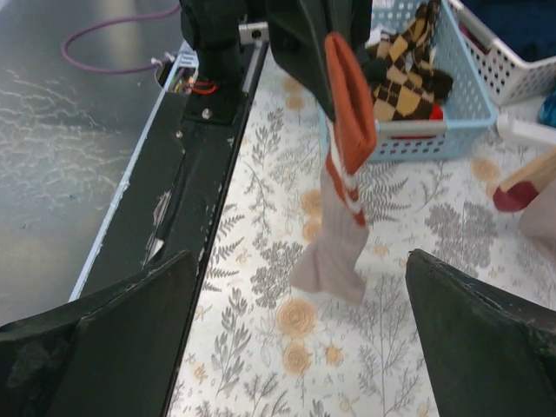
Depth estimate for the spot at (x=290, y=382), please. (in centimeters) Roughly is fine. 37 centimeters
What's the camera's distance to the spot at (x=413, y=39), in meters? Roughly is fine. 0.56 meters
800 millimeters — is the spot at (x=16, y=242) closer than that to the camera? yes
